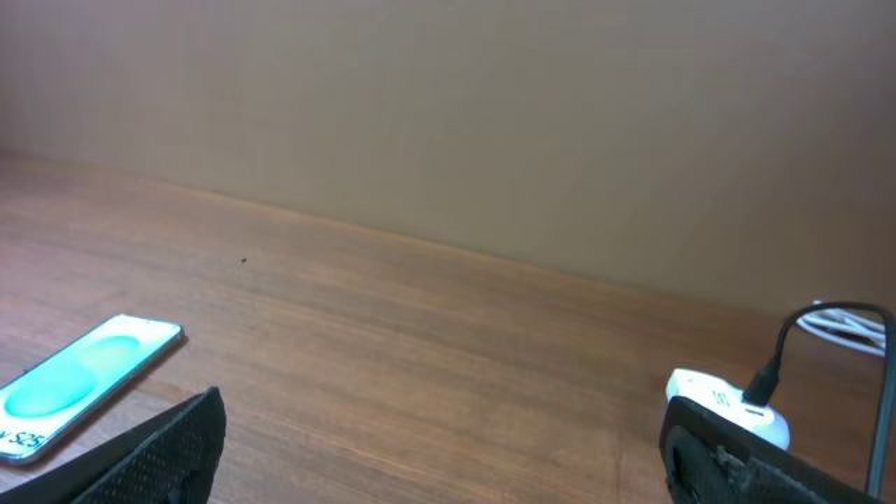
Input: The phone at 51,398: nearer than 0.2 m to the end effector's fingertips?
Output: No.
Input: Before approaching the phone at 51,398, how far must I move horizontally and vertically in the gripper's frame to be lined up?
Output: 0.272 m left, 0.151 m down.
